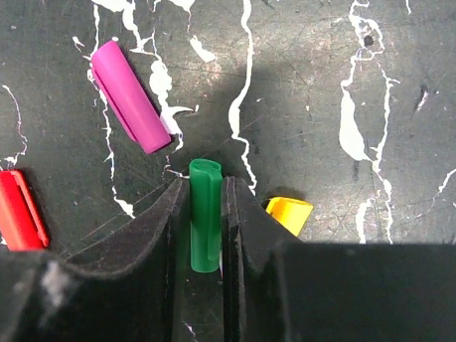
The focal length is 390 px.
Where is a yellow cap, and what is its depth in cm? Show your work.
Position in the image: (292, 212)
Edge pixels: (269, 201), (305, 221)
Apparent size = √((305 - 269)² + (221 - 201)²) = 41 px
Actual size ≈ 1.5 cm
Distance = focal length · actual size / apparent size = 390 · 1.5 / 41 = 14.3 cm
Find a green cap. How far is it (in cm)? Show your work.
Position in the image: (206, 177)
Edge pixels: (205, 160), (205, 271)
Apparent size = 271 - 160 = 111 px
Actual size ≈ 4.2 cm
Distance = focal length · actual size / apparent size = 390 · 4.2 / 111 = 14.8 cm
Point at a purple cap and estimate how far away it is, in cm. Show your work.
Position in the image: (113, 75)
Edge pixels: (98, 49), (157, 149)
Apparent size = √((157 - 98)² + (149 - 49)²) = 116 px
Actual size ≈ 4.1 cm
Distance = focal length · actual size / apparent size = 390 · 4.1 / 116 = 13.8 cm
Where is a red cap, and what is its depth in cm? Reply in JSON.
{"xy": [5, 189], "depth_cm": 14.6}
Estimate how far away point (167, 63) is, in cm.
14.8
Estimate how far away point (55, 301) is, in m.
0.034
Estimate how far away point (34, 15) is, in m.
0.148
